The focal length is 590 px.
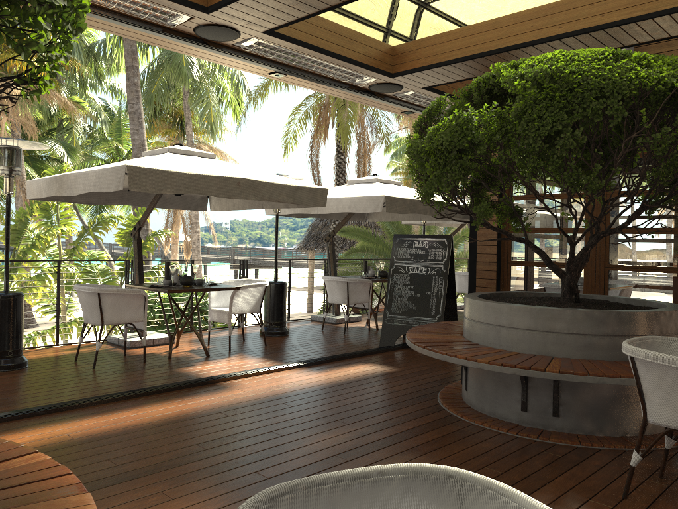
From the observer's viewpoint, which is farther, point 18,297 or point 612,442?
point 18,297

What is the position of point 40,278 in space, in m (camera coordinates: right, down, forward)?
(-5.20, 0.62, 10.22)

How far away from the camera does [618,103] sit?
341cm

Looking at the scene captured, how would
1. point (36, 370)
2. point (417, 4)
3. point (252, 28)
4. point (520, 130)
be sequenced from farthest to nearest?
point (417, 4), point (36, 370), point (252, 28), point (520, 130)

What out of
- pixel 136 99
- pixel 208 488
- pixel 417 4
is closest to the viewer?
pixel 208 488

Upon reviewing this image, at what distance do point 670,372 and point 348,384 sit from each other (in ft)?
9.74

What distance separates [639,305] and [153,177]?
425cm

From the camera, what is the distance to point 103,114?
32.9 meters

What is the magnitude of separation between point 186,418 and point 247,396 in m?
0.71

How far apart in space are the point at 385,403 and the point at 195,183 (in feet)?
8.43

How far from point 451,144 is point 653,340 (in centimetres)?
162

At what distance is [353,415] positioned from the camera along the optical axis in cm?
431

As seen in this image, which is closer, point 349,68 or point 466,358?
point 466,358

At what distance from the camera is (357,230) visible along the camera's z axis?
15809 millimetres

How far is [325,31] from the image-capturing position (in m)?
5.31

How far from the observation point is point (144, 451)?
3482 mm

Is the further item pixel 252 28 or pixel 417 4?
pixel 417 4

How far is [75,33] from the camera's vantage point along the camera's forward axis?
145 cm

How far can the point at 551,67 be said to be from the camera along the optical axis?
11.9 ft

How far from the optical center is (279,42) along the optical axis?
16.6ft

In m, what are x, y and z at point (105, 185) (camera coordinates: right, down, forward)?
(-2.05, -0.50, 5.15)

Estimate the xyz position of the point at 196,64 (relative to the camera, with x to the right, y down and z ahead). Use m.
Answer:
(-5.49, -6.90, 22.69)

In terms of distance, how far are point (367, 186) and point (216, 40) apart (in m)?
3.79
